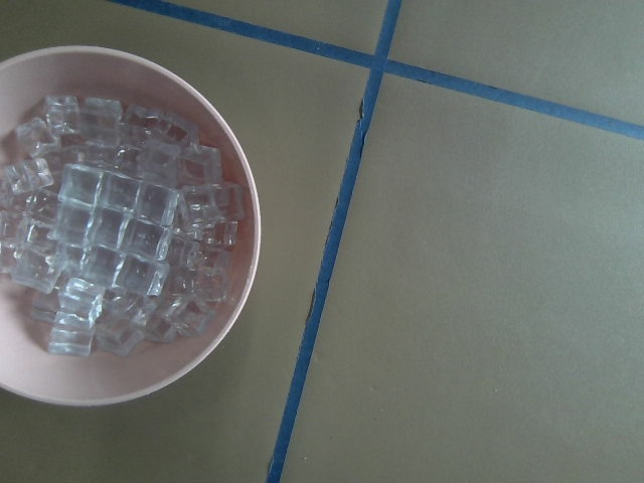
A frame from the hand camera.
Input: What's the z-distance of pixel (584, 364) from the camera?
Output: 363 mm
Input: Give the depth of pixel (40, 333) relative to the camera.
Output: 302 mm
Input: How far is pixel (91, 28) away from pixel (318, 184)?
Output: 207 mm
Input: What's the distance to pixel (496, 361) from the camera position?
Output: 361 mm
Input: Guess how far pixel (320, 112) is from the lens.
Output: 353 mm
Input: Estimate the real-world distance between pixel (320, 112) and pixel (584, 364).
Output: 283 mm
